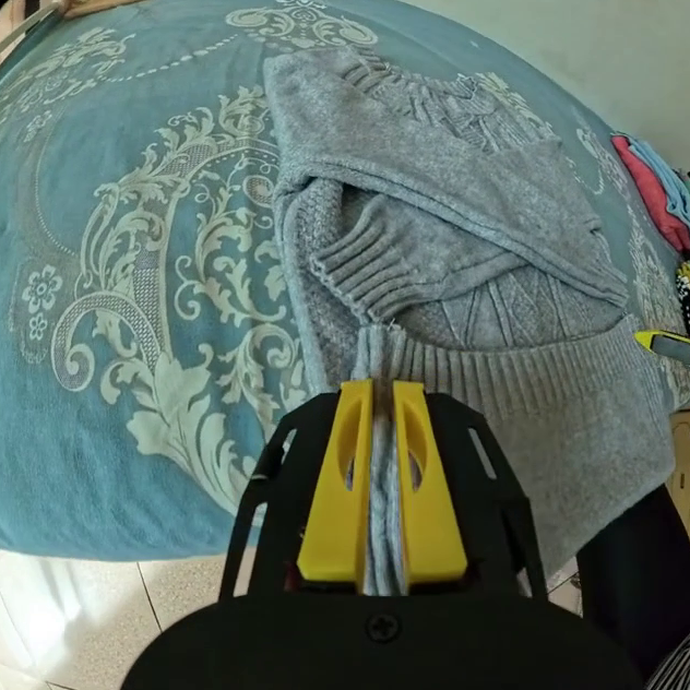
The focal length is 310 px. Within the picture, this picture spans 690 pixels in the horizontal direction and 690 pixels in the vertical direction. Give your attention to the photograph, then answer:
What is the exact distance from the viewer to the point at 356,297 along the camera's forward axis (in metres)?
0.215

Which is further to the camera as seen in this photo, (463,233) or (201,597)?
(201,597)

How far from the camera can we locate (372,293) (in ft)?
0.719

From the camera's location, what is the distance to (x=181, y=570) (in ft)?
1.894

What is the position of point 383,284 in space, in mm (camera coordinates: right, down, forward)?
(28, -45, 225)

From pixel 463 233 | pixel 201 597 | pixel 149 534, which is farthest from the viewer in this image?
pixel 201 597

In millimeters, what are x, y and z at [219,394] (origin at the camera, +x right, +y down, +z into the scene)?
(-85, 31, 197)

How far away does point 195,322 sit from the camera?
0.206 m

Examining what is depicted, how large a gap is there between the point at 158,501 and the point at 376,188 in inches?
11.39

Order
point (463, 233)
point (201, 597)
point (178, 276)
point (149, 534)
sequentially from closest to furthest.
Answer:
point (149, 534) → point (178, 276) → point (463, 233) → point (201, 597)

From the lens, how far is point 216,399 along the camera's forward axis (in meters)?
0.195

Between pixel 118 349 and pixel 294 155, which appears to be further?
pixel 294 155

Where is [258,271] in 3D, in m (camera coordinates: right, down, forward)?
(-0.066, -0.057, 0.229)

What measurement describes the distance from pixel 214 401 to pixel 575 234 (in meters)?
0.463

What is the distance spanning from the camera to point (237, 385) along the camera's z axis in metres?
0.203

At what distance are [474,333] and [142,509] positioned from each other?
29.6 centimetres

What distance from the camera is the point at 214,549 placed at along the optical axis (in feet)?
0.585

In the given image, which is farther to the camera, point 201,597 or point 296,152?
point 201,597

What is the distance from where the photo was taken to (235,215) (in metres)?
0.236

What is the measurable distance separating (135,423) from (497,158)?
18.46 inches

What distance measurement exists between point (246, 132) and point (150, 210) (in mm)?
123

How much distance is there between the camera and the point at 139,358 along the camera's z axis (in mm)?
189

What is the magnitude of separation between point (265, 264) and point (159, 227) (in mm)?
95
